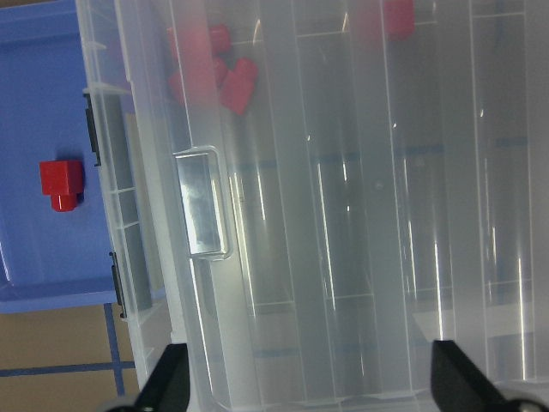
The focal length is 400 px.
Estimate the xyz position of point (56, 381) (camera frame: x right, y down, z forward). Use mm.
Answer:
(-282, 222, 506)

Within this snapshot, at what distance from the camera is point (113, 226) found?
11.68 inches

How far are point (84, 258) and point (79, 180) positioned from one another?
0.311ft

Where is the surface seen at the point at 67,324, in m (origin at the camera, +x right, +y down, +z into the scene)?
(-0.259, 0.144, 0.492)

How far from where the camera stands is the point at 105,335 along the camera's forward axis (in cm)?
49.4

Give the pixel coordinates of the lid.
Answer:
[360,215]

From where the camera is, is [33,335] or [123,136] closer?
[123,136]

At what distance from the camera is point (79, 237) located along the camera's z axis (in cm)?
47.3

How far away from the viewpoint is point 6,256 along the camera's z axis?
18.81 inches

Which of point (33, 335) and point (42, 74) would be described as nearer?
point (42, 74)

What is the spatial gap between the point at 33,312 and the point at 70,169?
7.61 inches

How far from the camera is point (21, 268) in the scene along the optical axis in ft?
1.573

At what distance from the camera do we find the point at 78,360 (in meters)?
0.500

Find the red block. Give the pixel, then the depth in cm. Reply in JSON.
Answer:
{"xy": [62, 182], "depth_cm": 43.5}

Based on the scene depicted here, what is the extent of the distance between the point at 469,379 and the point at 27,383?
56.9cm

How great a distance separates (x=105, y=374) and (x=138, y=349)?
0.249 meters

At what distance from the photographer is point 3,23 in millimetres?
420

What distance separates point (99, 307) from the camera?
1.601 ft

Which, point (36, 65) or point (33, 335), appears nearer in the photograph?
point (36, 65)

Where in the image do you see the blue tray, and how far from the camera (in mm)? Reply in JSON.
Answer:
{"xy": [34, 103], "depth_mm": 450}
